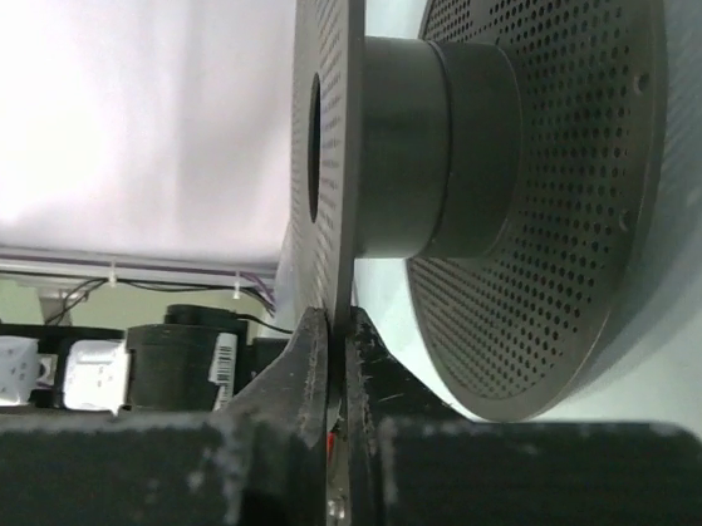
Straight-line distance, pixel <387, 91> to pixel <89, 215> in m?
0.590 m
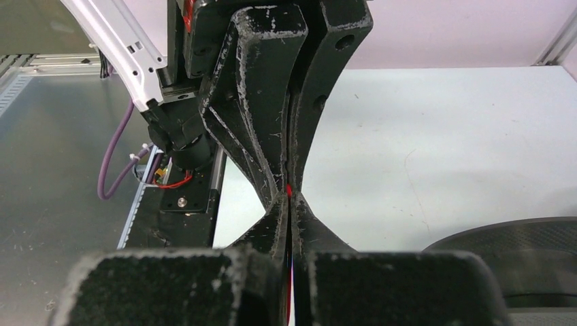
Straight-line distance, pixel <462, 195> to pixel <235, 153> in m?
0.412 m
